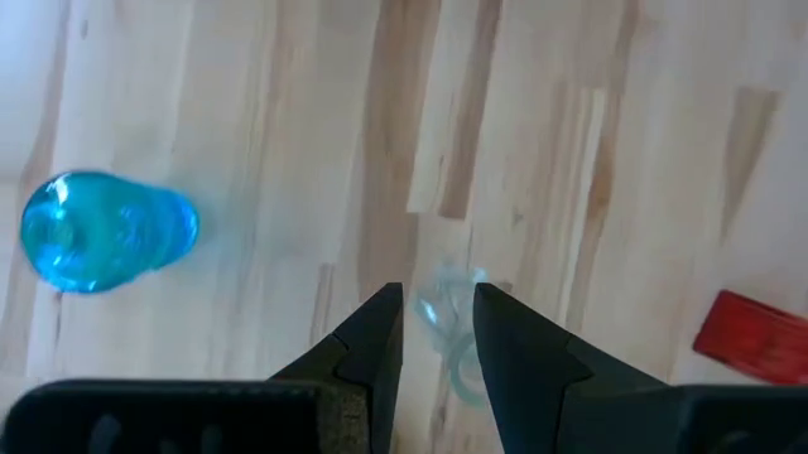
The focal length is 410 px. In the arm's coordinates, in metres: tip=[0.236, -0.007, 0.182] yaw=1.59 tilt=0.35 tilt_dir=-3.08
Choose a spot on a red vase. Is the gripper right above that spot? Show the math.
Red vase: pixel (755, 334)
Going straight down, the gripper lands at: (425, 255)
Error right in the image ~ 0.217 m
Error up in the image ~ -0.051 m
Image right, in the arm's axes = (cos(yaw), sin(yaw)) = (cos(1.59), sin(1.59)) = (-0.019, 1.000)
Image up, in the arm's axes = (-sin(yaw), cos(yaw)) = (-1.000, -0.019)
Move = error right * image right + error up * image up = 0.217 * (-0.019, 1.000) + (-0.051) * (-1.000, -0.019) = (0.047, 0.218) m
New position = tip + move = (0.236, -0.007) + (0.047, 0.218) = (0.283, 0.211) m
Length of the move = sqrt(0.047**2 + 0.218**2) = 0.223 m
Lined up (within 0.02 m)? 0.223 >= 0.02, so no
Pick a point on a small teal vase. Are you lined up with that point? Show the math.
Small teal vase: pixel (109, 232)
Going straight down, the gripper lands at: (425, 255)
Error right in the image ~ -0.175 m
Error up in the image ~ 0.018 m
Image right, in the arm's axes = (cos(yaw), sin(yaw)) = (cos(1.59), sin(1.59)) = (-0.019, 1.000)
Image up, in the arm's axes = (-sin(yaw), cos(yaw)) = (-1.000, -0.019)
Move = error right * image right + error up * image up = -0.175 * (-0.019, 1.000) + 0.018 * (-1.000, -0.019) = (-0.015, -0.175) m
New position = tip + move = (0.236, -0.007) + (-0.015, -0.175) = (0.221, -0.182) m
Length of the move = sqrt((-0.015)**2 + (-0.175)**2) = 0.176 m
Lined up (within 0.02 m)? 0.176 >= 0.02, so no
